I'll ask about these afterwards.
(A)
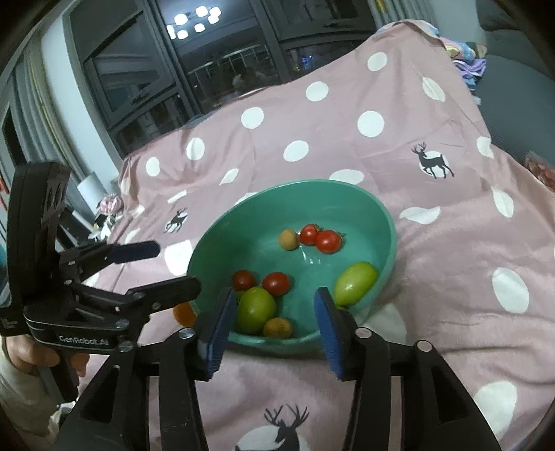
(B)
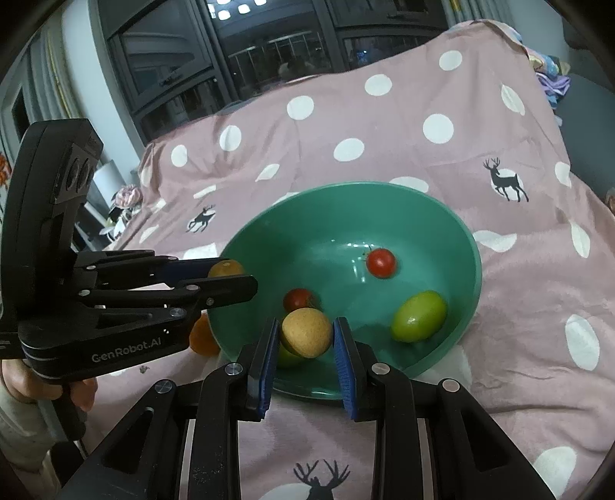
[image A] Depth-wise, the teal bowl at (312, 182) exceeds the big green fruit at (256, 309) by 5.8 cm.
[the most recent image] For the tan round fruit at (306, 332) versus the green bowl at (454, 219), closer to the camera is the tan round fruit.
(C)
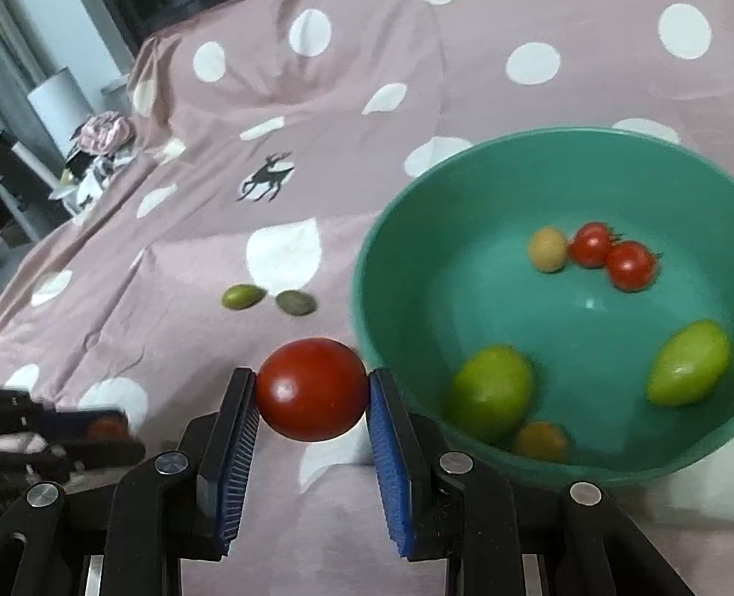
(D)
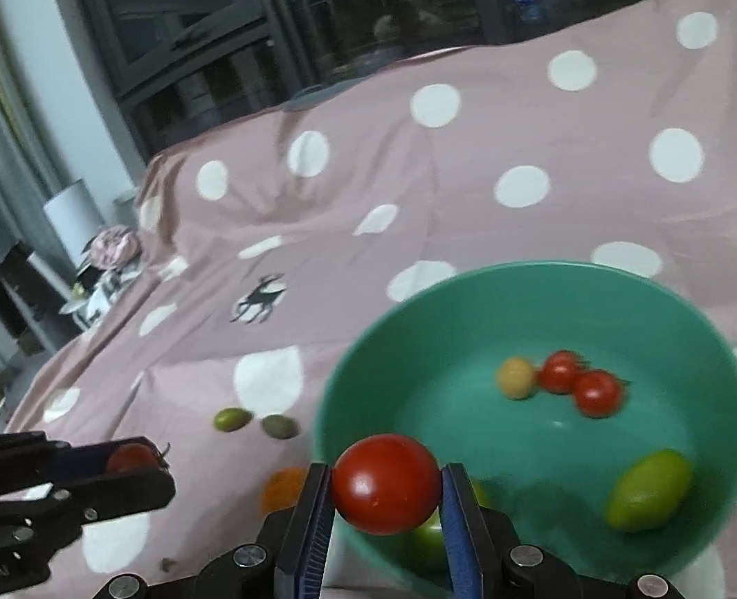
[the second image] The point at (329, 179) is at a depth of 42.5 cm.
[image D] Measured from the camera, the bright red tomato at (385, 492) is 10.1 cm away.
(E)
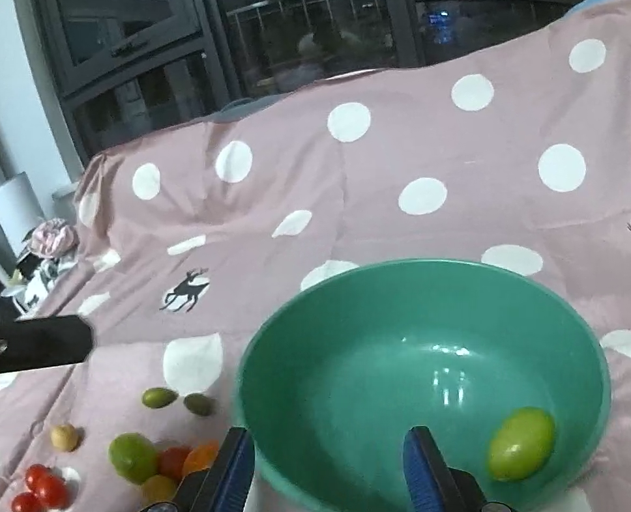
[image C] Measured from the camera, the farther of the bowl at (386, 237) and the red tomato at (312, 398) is the bowl.
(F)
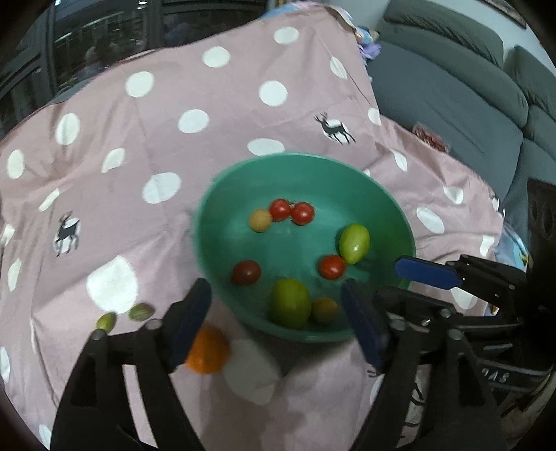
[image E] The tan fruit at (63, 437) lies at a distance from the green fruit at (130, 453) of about 11.9 cm.
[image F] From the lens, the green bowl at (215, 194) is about 20.2 cm away.
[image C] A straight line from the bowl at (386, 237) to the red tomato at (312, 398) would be 13.1 cm long.
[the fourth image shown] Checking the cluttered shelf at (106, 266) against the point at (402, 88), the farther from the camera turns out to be the cluttered shelf at (106, 266).
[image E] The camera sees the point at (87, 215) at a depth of 73.2 cm.
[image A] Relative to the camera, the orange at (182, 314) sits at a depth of 22.7 cm.
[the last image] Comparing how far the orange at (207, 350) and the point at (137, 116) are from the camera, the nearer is the orange at (207, 350).
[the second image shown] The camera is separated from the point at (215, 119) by 53.3 cm.
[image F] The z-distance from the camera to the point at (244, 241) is 25.0 cm.
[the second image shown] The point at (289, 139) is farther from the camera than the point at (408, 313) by 35.9 cm.
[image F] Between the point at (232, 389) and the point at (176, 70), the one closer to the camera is the point at (232, 389).
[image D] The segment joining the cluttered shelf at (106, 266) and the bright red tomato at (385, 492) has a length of 91.8 cm.
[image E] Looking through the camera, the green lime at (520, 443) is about 18.4 cm away.
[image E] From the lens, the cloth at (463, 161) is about 54.5 cm away.
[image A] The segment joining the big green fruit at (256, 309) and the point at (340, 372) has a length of 14.6 cm.
